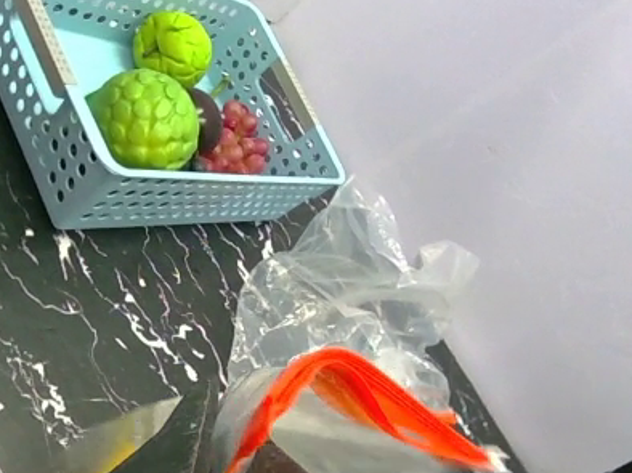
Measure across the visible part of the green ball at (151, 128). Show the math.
Actual span ≈ 6.6 cm
Edges: (125, 72), (171, 169)
Apparent span = √((171 − 125)² + (169 − 72)²) = 107 px
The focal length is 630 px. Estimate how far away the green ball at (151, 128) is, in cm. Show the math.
Distance = focal length × actual span / apparent span = 630 × 6.6 / 107 = 38.9 cm
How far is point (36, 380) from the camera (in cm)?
37.1
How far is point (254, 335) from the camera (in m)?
0.497
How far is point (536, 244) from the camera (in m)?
0.743
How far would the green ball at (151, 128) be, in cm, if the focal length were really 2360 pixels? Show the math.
Distance = focal length × actual span / apparent span = 2360 × 6.6 / 107 = 145.6 cm
